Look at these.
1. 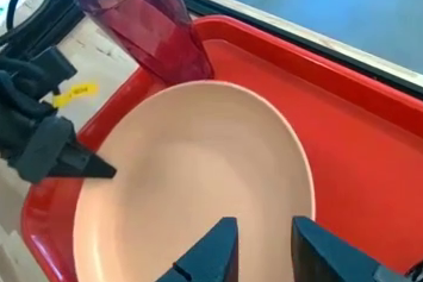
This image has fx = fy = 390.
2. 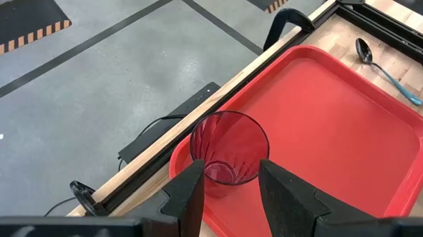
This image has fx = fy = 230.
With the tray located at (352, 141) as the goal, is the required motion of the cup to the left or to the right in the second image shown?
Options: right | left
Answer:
right
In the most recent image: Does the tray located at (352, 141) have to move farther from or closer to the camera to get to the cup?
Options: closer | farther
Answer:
closer
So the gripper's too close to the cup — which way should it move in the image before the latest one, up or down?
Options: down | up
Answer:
down
